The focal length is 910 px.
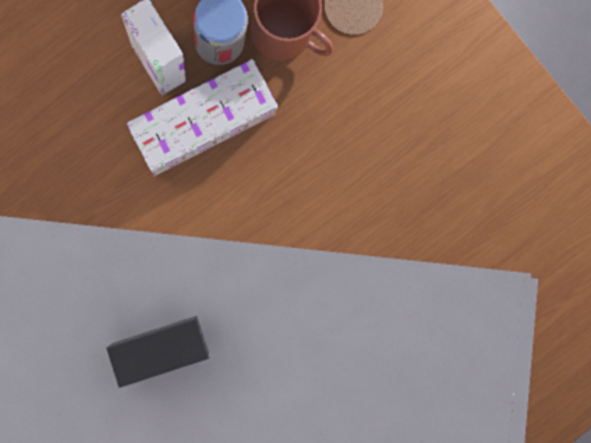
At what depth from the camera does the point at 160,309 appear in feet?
2.252

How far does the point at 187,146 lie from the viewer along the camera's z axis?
1.253 meters

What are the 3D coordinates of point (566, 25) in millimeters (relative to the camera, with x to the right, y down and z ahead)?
(652, -475, 2286)

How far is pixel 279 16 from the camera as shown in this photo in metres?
1.339

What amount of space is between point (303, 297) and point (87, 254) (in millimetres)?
168

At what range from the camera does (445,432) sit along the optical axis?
702mm

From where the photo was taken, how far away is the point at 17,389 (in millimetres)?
673

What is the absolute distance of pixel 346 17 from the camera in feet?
4.422

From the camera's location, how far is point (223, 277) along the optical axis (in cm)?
69.3

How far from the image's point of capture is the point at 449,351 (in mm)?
706

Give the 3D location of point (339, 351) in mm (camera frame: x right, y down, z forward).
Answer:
(33, 99, 698)

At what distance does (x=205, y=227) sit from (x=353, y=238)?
215 millimetres

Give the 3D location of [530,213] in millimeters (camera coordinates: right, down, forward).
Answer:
(337, -11, 1361)

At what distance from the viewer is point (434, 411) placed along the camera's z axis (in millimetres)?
702
